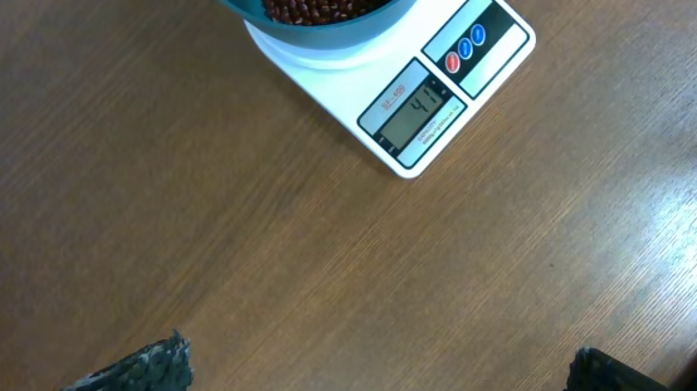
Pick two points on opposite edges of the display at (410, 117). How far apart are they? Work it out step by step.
Real size ≈ 5.0 cm
Edge pixels: (390, 141), (433, 92)
Size in the image = √((433 - 390)² + (141 - 92)²) = 65 px
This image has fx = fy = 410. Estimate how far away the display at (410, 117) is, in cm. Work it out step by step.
Depth = focal length × real size / size in the image = 410 × 5.0 / 65 = 31.5 cm
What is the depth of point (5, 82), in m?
0.35
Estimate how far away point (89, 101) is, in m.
0.34
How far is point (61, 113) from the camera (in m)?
0.34
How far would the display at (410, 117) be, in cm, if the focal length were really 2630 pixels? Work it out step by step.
Depth = focal length × real size / size in the image = 2630 × 5.0 / 65 = 202.3 cm
